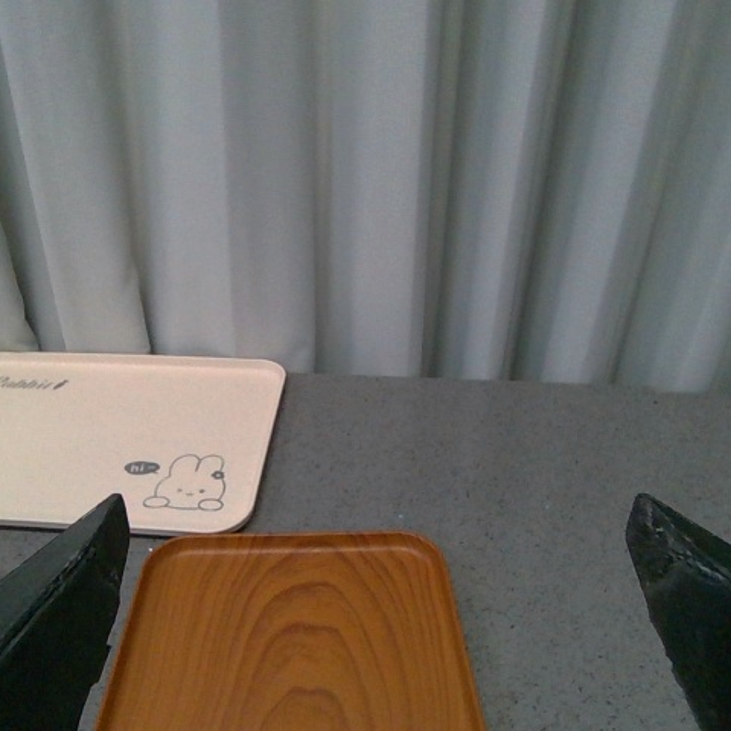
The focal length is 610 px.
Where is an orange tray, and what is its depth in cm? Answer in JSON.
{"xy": [317, 631], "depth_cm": 40.0}
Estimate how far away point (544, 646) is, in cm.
39.0
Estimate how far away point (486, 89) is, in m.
0.560
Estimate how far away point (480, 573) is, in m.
0.443
